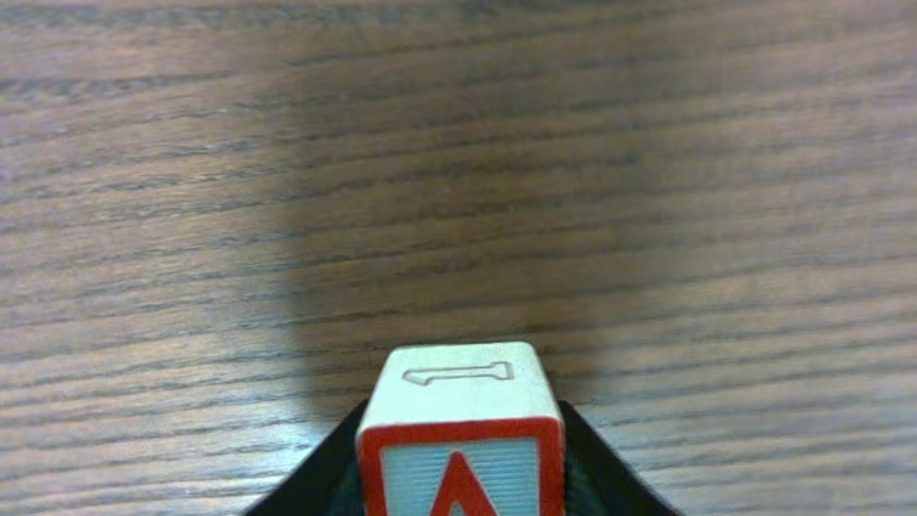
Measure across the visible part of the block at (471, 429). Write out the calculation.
Actual span ~ 3.1 cm
Edge pixels: (358, 429), (562, 429)
Apparent span = 562 - 358 = 204 px
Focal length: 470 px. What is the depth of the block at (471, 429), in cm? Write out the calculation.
Depth = focal length * actual span / apparent span = 470 * 3.1 / 204 = 7.1 cm
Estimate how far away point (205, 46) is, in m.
0.088
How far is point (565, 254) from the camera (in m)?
0.094
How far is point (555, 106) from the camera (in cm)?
9.0
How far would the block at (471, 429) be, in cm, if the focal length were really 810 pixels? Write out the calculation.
Depth = focal length * actual span / apparent span = 810 * 3.1 / 204 = 12.3 cm
